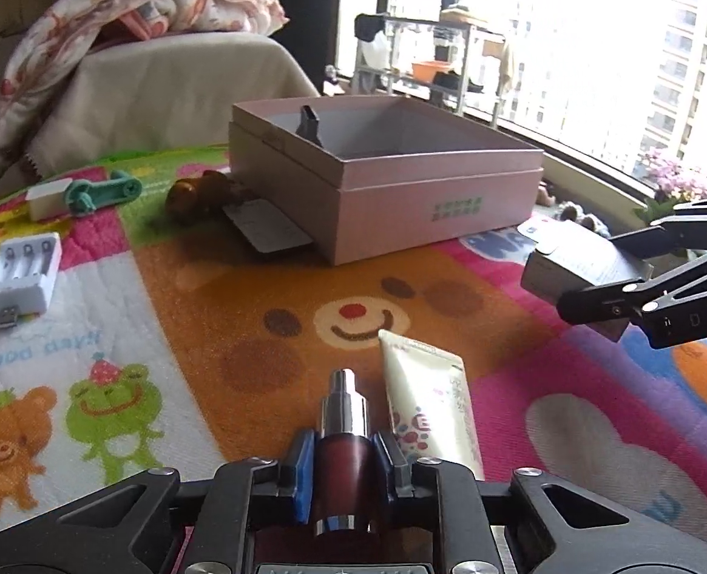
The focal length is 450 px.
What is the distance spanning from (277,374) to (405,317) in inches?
3.19

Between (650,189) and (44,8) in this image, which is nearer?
(44,8)

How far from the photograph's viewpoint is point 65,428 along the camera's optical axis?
0.157 m

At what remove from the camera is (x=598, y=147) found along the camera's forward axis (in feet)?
6.674

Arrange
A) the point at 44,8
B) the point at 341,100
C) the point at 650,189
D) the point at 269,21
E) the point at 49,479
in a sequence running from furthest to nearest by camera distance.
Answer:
the point at 650,189
the point at 44,8
the point at 269,21
the point at 341,100
the point at 49,479

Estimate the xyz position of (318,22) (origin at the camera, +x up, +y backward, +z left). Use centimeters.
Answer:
(68.0, -101.8, 8.2)

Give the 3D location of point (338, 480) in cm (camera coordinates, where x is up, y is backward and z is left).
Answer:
(-5.2, -11.5, 0.4)

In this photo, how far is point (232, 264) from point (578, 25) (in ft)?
8.098

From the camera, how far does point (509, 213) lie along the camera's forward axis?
355mm

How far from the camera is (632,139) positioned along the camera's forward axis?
188.9 centimetres

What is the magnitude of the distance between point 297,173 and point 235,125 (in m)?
0.125

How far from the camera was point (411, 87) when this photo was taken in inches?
105.32

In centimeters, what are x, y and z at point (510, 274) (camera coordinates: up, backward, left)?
(1.0, -30.0, -10.8)

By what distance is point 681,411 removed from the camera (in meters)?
0.196

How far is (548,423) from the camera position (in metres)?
0.187

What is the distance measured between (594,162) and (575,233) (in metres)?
2.028

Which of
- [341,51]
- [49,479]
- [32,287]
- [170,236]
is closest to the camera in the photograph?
[49,479]

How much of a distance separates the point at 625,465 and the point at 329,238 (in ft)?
0.685

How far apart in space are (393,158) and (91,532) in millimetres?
248

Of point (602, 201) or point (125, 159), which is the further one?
point (602, 201)

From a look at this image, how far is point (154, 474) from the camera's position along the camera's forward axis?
0.276 ft

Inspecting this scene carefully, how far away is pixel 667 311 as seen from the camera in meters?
0.147

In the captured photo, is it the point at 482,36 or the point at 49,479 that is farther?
the point at 482,36
